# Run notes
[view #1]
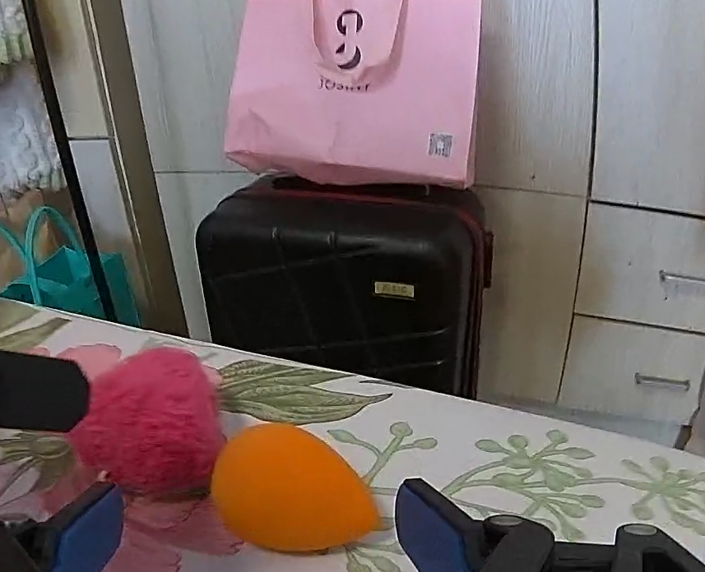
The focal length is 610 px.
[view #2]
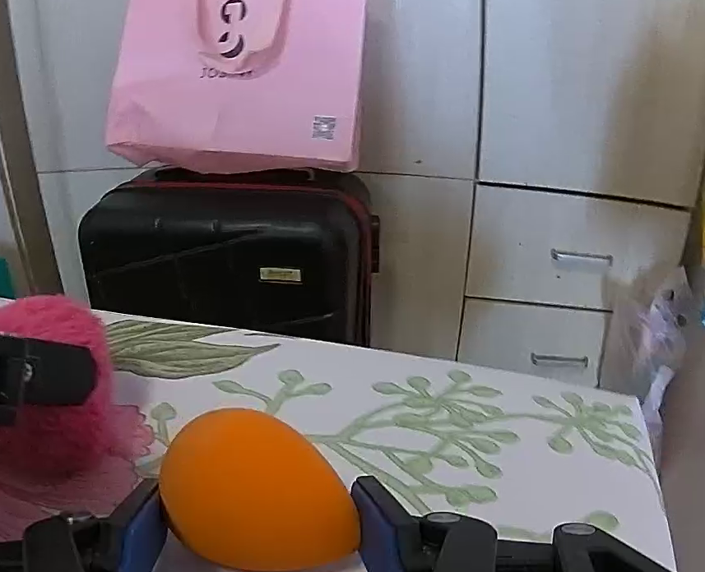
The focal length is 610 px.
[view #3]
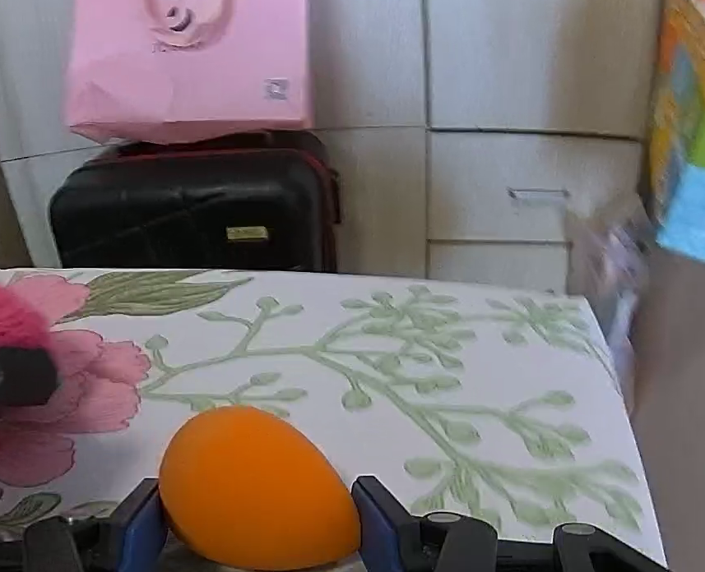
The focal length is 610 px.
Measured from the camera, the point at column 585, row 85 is 828 mm away.
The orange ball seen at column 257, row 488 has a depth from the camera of 126 mm.
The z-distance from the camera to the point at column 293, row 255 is 731 mm.
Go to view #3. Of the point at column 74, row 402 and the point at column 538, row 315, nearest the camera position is the point at column 74, row 402.
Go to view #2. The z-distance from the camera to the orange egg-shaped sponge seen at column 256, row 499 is 125 mm.
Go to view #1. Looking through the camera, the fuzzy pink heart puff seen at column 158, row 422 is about 196 mm away.
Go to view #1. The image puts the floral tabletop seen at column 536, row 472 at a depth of 218 mm.
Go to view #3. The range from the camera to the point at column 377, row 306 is 251 mm.
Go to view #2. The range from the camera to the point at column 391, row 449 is 195 mm.
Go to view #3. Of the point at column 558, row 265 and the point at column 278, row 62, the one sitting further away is the point at column 558, row 265.
